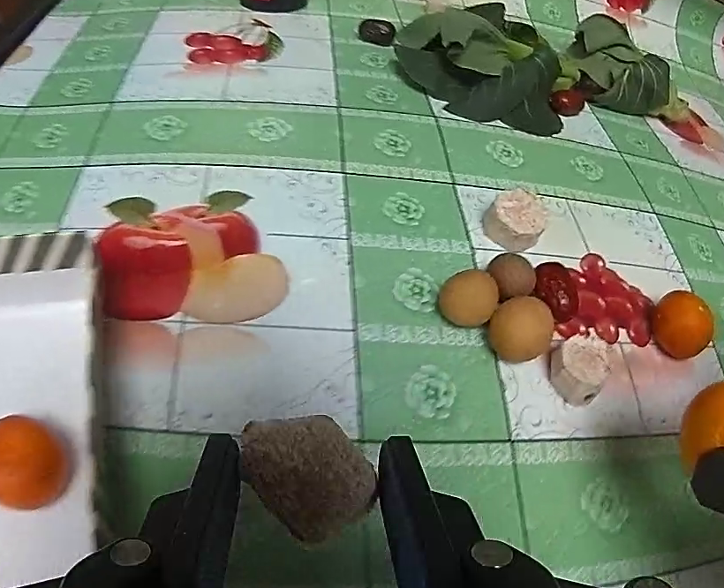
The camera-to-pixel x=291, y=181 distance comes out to two hundred sixty-three millimetres.
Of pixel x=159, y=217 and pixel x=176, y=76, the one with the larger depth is pixel x=176, y=76.
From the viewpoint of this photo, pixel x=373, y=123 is three hundred three millimetres away.
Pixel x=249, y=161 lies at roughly two hundred sixty-seven millimetres from the camera.
